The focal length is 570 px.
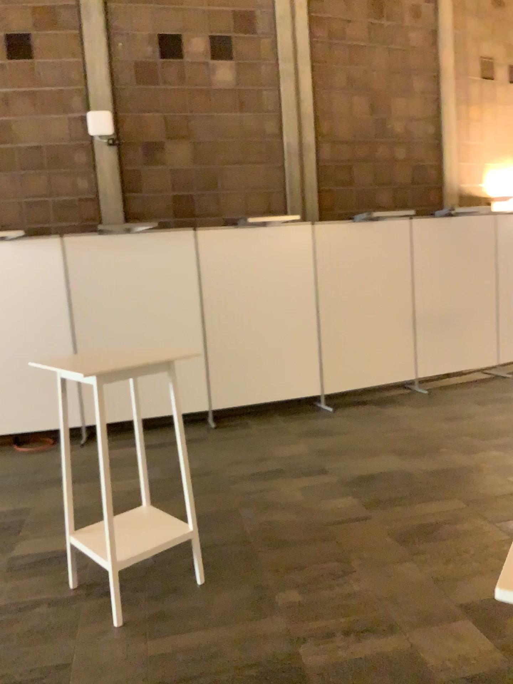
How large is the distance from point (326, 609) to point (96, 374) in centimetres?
149

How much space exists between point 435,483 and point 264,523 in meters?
1.25

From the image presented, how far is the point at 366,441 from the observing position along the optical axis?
192 inches

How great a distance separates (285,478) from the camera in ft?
13.6

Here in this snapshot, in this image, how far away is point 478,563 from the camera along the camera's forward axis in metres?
2.85

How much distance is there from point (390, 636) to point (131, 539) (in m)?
1.28

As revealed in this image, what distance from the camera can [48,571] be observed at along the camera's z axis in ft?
10.0

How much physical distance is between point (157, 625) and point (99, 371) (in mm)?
1164

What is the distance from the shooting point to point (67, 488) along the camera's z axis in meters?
2.84

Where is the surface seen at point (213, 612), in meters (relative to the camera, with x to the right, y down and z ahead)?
(-0.19, 1.27, 2.63)

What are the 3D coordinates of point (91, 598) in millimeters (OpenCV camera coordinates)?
(-796, 1278, 2781)

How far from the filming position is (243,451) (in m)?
4.84

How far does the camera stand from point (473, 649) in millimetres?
2275

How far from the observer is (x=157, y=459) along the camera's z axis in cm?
469

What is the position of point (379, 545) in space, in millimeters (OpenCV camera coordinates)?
(673, 1143, 3117)

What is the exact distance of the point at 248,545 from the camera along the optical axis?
3.21m
